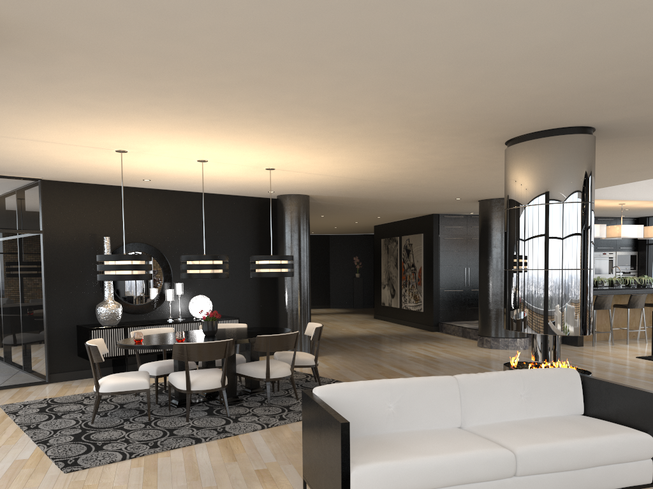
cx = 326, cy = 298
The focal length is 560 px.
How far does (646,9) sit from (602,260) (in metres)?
12.9

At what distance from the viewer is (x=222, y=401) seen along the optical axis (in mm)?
6272

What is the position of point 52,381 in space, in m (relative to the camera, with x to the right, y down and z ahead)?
(-3.70, 1.12, 7.61)

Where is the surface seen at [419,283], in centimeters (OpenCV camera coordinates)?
(225, -37, 1362)

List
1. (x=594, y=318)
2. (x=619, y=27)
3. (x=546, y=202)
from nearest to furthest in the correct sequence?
(x=619, y=27), (x=546, y=202), (x=594, y=318)

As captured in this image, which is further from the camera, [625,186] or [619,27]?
[625,186]

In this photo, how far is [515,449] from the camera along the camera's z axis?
10.4 ft

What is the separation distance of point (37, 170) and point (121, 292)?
2.05 m

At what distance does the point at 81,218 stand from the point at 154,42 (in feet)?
17.7

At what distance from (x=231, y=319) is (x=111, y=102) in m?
4.91

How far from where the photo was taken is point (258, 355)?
267 inches

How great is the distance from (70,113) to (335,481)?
3.43 metres

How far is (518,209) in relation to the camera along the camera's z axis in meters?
5.30

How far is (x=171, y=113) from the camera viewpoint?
436 cm

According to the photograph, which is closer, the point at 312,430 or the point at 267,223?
the point at 312,430

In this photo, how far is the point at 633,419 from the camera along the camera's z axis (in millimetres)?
3539

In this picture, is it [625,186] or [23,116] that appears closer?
[23,116]

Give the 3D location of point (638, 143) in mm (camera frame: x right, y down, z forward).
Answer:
(3131, -1555, 5646)

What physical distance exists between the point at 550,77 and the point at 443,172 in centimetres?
366

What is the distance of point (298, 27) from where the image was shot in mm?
2833

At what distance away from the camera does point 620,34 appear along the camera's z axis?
2964mm

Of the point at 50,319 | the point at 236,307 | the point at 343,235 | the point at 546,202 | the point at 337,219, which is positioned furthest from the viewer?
the point at 343,235

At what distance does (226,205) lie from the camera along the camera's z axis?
30.1 ft
